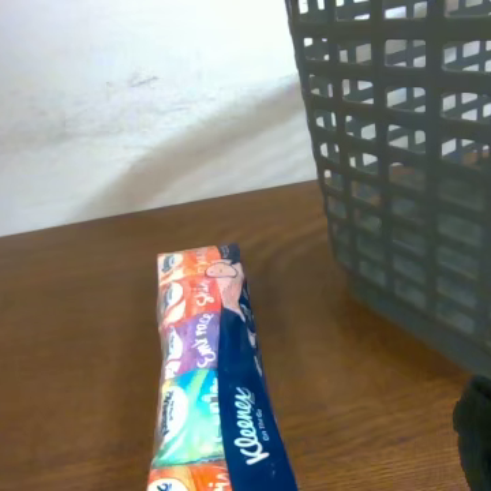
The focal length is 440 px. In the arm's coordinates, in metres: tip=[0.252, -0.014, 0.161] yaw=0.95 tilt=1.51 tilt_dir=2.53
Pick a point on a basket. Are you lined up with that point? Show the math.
Basket: pixel (478, 257)
Going straight down, the gripper lands: below the image
Gap right in the image ~ 0.123 m
Gap up in the image ~ 0.142 m
Image right, in the arm's axes = (cos(yaw), sin(yaw)) = (cos(0.95), sin(0.95)) = (0.582, 0.813)
Image up, in the arm's axes = (-sin(yaw), cos(yaw)) = (-0.813, 0.582)
Move = gap right * image right + gap up * image up = 0.123 * (0.582, 0.813) + 0.142 * (-0.813, 0.582) = (-0.044, 0.183) m
Target = tip + move = (0.252, -0.014) + (-0.044, 0.183) = (0.208, 0.169) m
Distance to move = sqrt((-0.044)**2 + 0.183**2) = 0.188 m
Lined up (within 0.02 m)? 0.188 >= 0.02, so no
